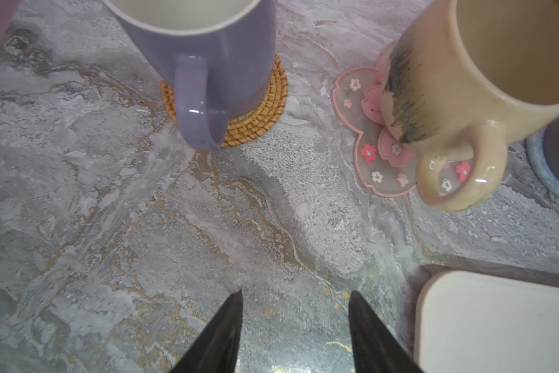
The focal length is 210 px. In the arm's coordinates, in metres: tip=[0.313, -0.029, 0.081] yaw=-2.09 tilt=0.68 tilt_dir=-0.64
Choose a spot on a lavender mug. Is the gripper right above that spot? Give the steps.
Lavender mug: pixel (210, 42)
Where the gripper would land: (284, 273)
Gap right in the picture ≈ -0.040 m
Gap up in the picture ≈ 0.110 m
Picture right, in the arm's axes = (cos(yaw), sin(yaw)) = (cos(-2.09), sin(-2.09)) = (-0.496, -0.868)
Picture up, in the arm's axes = (-sin(yaw), cos(yaw)) = (0.868, -0.496)
Move = gap right × picture right + gap up × picture up = -0.040 × (-0.496, -0.868) + 0.110 × (0.868, -0.496) = (0.115, -0.020) m
New position = tip + move = (0.313, -0.029) + (0.115, -0.020) = (0.428, -0.049) m
Distance to move = √(0.115² + (-0.020)²) = 0.117 m
Lined up (within 0.02 m)? 0.117 ≥ 0.02, so no
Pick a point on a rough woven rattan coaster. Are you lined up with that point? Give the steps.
Rough woven rattan coaster: pixel (257, 122)
Where the gripper would land: (284, 273)
Gap right in the picture ≈ -0.024 m
Gap up in the picture ≈ 0.115 m
Picture right, in the arm's axes = (cos(yaw), sin(yaw)) = (cos(-2.09), sin(-2.09)) = (-0.496, -0.868)
Picture up, in the arm's axes = (-sin(yaw), cos(yaw)) = (0.868, -0.496)
Move = gap right × picture right + gap up × picture up = -0.024 × (-0.496, -0.868) + 0.115 × (0.868, -0.496) = (0.112, -0.036) m
New position = tip + move = (0.313, -0.029) + (0.112, -0.036) = (0.425, -0.065) m
Distance to move = √(0.112² + (-0.036)²) = 0.118 m
Lined up (within 0.02 m)? 0.118 ≥ 0.02, so no
